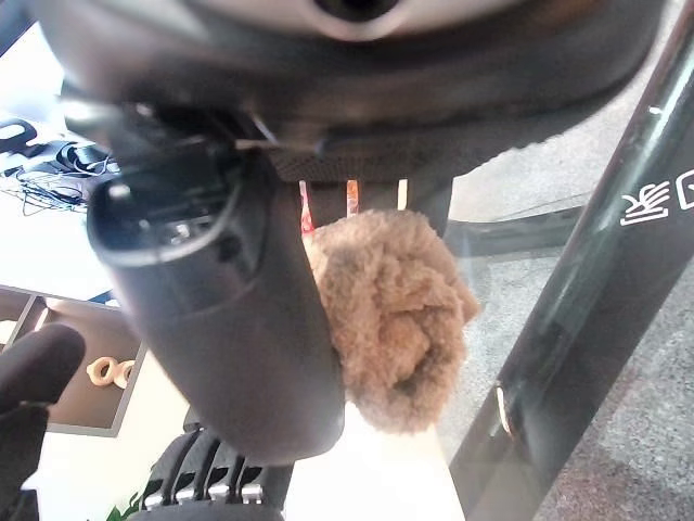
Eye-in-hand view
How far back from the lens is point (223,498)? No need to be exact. 15 cm
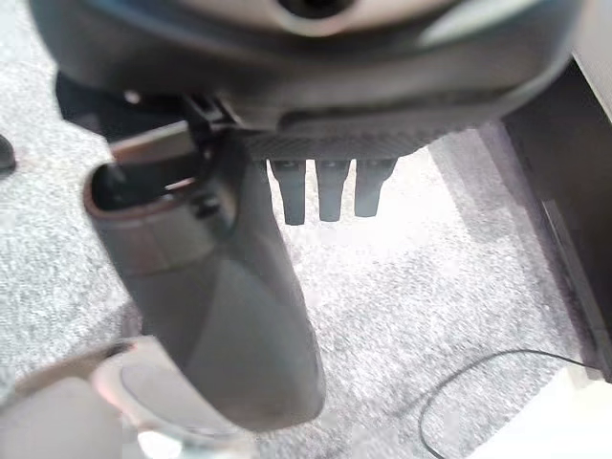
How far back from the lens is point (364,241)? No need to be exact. 48 cm
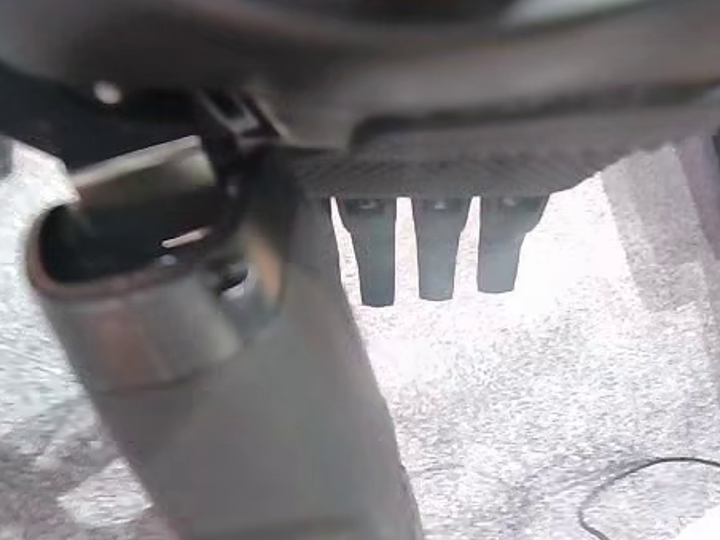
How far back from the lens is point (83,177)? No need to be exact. 6 cm
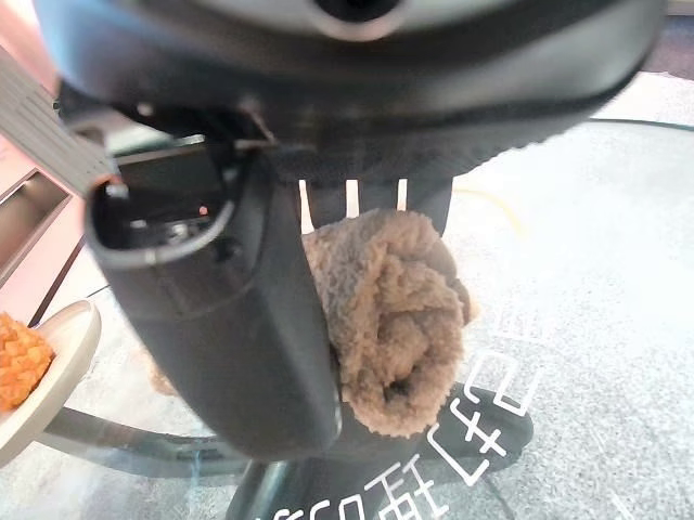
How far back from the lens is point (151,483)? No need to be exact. 64 cm
